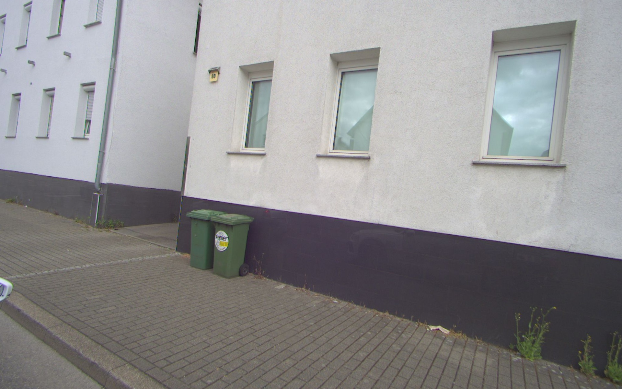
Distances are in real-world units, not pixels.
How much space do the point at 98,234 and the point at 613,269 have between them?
877 centimetres

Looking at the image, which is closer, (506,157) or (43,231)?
(506,157)

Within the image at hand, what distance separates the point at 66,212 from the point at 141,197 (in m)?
2.10

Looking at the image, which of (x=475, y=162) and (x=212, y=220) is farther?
(x=212, y=220)

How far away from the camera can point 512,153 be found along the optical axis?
3.80 meters

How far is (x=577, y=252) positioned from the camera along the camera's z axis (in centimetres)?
323

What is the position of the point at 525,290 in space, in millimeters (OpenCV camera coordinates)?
(2274, 895, 3404)

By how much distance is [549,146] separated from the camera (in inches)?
143

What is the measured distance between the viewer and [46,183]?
926 cm

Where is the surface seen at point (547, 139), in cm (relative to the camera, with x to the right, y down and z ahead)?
(269, -70, 366)

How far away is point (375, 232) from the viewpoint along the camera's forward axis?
425cm

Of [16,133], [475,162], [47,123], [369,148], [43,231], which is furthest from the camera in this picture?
[16,133]

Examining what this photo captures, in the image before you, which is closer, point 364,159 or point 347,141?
point 364,159

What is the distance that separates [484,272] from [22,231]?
8.47 meters

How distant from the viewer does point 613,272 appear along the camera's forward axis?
10.1 ft

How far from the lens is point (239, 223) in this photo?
481 centimetres

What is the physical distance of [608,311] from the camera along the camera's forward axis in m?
3.07

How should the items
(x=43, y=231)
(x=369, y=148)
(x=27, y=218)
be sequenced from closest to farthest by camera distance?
1. (x=369, y=148)
2. (x=43, y=231)
3. (x=27, y=218)

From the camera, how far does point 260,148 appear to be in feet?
18.7

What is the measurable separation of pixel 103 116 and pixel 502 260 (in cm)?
900

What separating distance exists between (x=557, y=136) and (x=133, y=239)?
25.3 ft

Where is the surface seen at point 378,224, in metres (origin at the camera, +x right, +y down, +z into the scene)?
(0.88, 0.28, 4.25)

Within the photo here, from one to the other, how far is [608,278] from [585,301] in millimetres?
288
